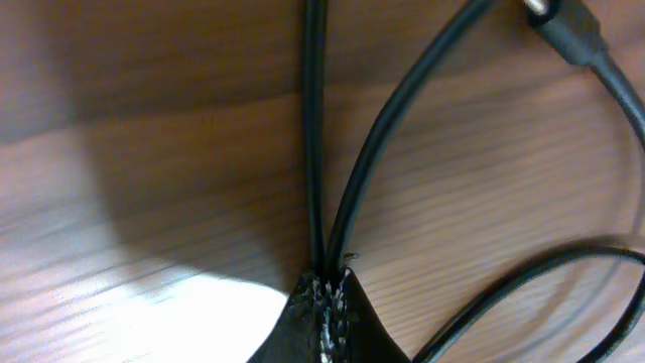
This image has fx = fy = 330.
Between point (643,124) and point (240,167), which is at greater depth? Point (643,124).
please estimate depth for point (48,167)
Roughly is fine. 7 cm.
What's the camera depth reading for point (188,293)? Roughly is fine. 9 cm.
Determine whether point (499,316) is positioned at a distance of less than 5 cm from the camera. Nope.
